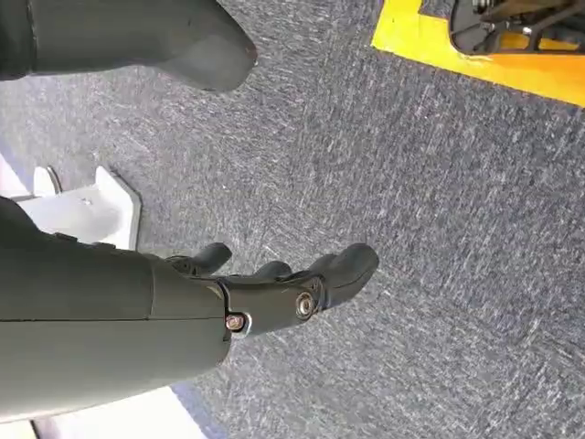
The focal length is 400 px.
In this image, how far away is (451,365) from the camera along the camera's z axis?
2.043 ft

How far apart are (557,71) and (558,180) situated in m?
0.128

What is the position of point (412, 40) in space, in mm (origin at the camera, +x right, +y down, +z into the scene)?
(174, -261, 587)

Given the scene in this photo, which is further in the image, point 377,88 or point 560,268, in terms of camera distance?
point 377,88

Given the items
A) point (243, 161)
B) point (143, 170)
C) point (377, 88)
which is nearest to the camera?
point (377, 88)

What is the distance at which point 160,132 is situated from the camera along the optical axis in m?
1.076

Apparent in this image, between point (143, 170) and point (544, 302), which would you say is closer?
point (544, 302)

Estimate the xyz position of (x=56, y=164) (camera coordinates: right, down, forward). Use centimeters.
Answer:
(-104.9, -24.6, 168.4)

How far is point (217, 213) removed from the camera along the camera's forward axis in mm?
954

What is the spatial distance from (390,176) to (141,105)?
813 millimetres

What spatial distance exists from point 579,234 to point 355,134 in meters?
0.339

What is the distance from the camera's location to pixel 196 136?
3.186ft

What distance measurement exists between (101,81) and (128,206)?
436 mm

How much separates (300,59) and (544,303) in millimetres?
541

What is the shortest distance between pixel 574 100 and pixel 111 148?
4.100ft

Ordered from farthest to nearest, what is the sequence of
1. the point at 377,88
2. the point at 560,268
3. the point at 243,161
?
the point at 243,161 > the point at 377,88 > the point at 560,268

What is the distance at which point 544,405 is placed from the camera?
545 millimetres

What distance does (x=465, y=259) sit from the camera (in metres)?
0.585

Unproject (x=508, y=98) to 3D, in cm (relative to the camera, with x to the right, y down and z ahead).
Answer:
(27.3, -15.4, 51.8)

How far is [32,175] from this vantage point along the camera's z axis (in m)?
1.936

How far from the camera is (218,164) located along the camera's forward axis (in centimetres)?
92.6

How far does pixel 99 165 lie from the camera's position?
1.374m

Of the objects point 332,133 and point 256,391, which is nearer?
point 332,133
